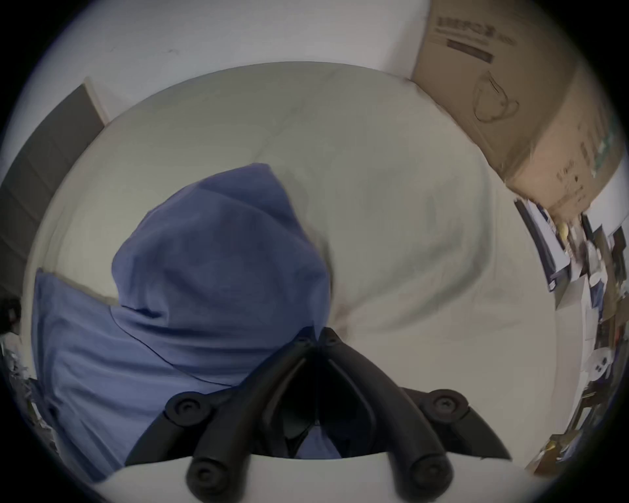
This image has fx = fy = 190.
From the camera, how far is point x=371, y=331?
1. 16.0cm 2. 10.8cm
2.
Depth of point x=298, y=275 from the viewer?
1. 7.5cm 2. 11.6cm
2.
Is point x=151, y=209 in front of point x=414, y=381, as seen from the camera?
1. Yes 2. No
2.
Estimate how far point x=151, y=209 lies from point x=414, y=381 in the physical scene.
1. 6.0cm 2. 12.6cm 3. 26.5cm
3.
